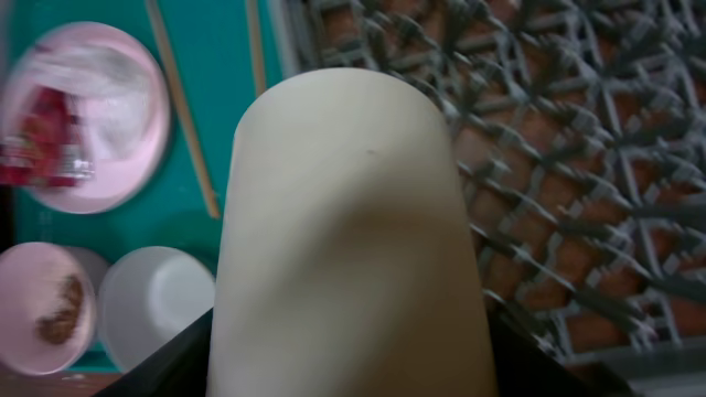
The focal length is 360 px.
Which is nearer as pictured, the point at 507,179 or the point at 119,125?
the point at 507,179

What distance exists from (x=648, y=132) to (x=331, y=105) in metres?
0.29

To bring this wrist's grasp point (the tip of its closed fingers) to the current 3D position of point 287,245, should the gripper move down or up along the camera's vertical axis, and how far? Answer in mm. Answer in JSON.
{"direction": "up", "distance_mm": 25}

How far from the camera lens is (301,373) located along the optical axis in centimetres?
6.3

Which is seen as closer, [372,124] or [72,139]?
[372,124]

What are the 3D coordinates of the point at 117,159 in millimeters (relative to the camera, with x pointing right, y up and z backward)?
(-235, 38, -359)

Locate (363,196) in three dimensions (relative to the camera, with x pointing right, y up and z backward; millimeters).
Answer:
(3, 0, -75)

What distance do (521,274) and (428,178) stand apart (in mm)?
243

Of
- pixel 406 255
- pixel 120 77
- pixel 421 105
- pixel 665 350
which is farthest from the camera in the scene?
pixel 120 77

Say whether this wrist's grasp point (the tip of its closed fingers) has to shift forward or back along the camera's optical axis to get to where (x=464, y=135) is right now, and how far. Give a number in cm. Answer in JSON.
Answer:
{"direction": "forward", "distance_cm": 20.1}

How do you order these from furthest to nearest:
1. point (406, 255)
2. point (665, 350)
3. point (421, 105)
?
point (665, 350) > point (421, 105) > point (406, 255)

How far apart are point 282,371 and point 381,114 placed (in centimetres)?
5.9

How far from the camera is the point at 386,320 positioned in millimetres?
67

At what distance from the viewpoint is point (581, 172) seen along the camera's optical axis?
0.895 ft

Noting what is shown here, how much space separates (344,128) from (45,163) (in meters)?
0.39

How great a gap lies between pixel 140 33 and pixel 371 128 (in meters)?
0.38

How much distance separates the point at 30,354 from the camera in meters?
0.34

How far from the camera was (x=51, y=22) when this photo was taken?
0.38 metres

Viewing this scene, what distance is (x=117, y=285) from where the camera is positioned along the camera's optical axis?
0.32m

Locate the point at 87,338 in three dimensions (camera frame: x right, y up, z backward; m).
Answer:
(-0.255, -0.137, -0.344)

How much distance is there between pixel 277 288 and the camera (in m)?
0.07

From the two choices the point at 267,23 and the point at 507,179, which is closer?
the point at 507,179

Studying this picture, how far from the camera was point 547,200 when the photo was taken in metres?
0.28

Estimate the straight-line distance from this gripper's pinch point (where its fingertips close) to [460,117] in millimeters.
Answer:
239

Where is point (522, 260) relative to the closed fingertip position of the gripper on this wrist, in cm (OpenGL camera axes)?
(13.8, -1.6, -19.1)

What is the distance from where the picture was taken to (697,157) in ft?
0.83

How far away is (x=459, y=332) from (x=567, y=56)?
11.08 inches
